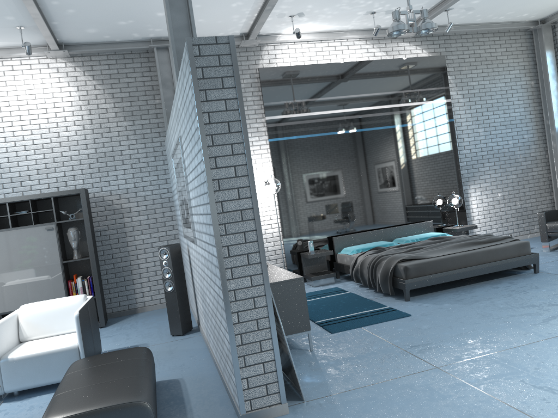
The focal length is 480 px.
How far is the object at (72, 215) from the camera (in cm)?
664.7
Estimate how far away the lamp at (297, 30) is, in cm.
703.8
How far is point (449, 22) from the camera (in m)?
7.65
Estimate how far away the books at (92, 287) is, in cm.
666.4
